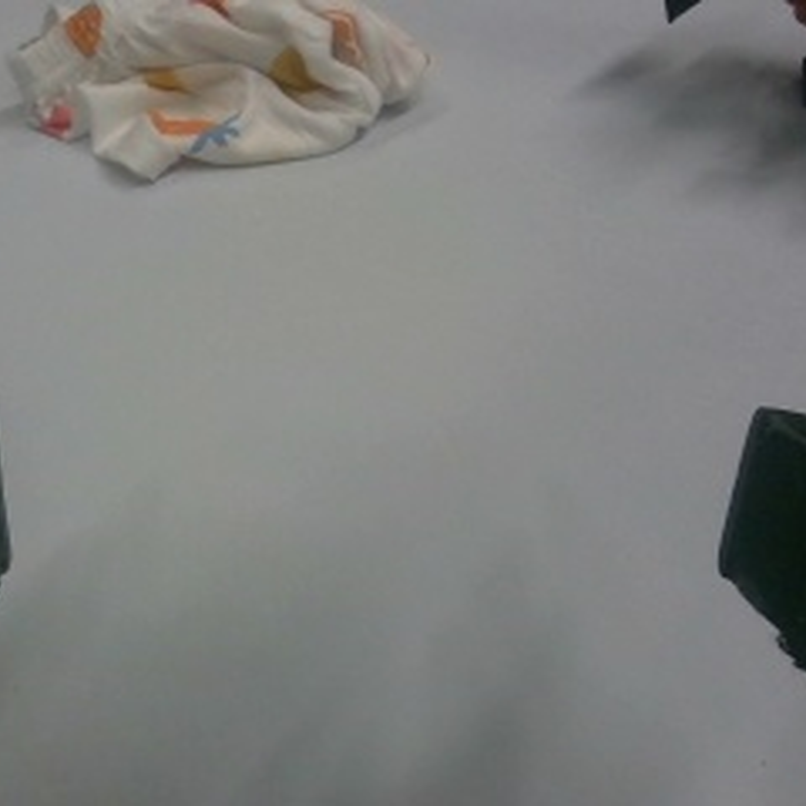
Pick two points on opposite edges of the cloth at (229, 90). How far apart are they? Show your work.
Physical size ≈ 16.4 cm
Edges: (18, 90), (414, 90)
Apparent size = 414 - 18 = 396 px
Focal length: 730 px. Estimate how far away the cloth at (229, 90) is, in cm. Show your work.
Distance = focal length * physical size / apparent size = 730 * 16.4 / 396 = 30.2 cm
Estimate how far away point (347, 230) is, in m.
0.26
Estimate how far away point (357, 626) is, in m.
0.16
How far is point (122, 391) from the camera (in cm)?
20.3
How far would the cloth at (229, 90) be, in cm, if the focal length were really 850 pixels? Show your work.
Distance = focal length * physical size / apparent size = 850 * 16.4 / 396 = 35.2 cm
